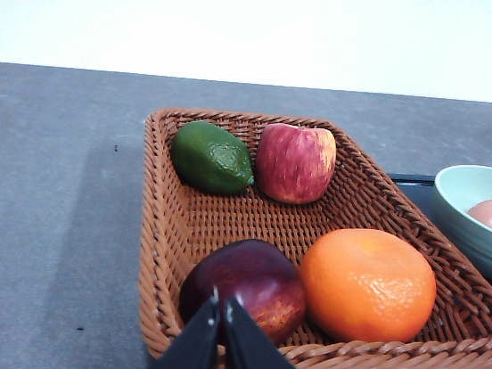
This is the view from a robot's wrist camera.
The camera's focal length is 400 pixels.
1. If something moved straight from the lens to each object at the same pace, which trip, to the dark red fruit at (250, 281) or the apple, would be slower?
The apple
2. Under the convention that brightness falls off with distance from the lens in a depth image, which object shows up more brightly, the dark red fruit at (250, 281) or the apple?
The dark red fruit
